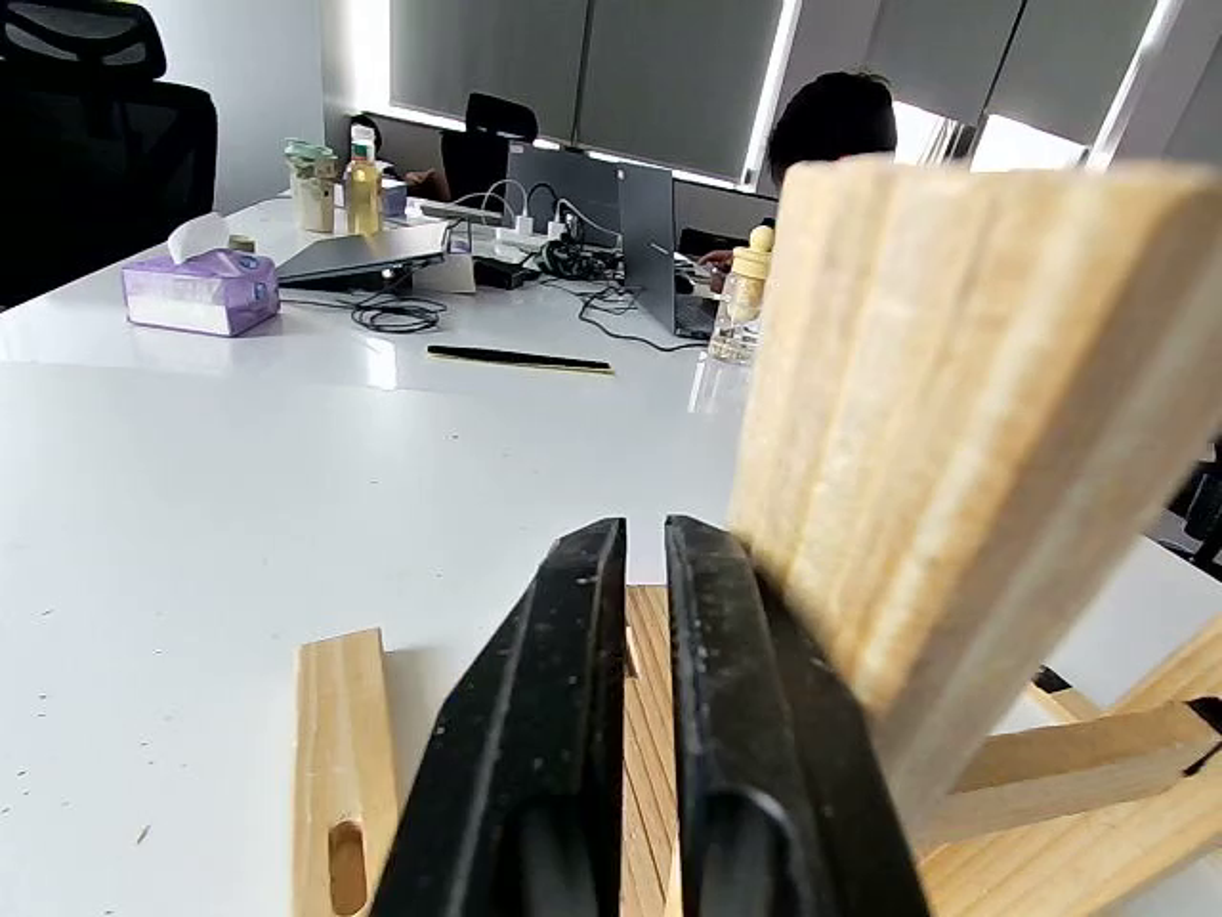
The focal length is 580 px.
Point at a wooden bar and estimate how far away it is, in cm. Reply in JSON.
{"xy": [986, 386], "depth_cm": 5.5}
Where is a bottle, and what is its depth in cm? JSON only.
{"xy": [736, 329], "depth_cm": 83.6}
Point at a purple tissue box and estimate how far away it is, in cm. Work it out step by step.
Location: (222, 291)
Edges: (200, 256), (200, 331)
Size in pixels = 331 − 256 = 75 px
Actual size ≈ 7.2 cm
Distance from the camera = focal length × actual size ÷ size in pixels = 580 × 7.2 ÷ 75 = 55.7 cm
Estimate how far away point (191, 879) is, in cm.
18.8
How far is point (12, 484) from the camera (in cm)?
33.4
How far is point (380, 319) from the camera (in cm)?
73.1
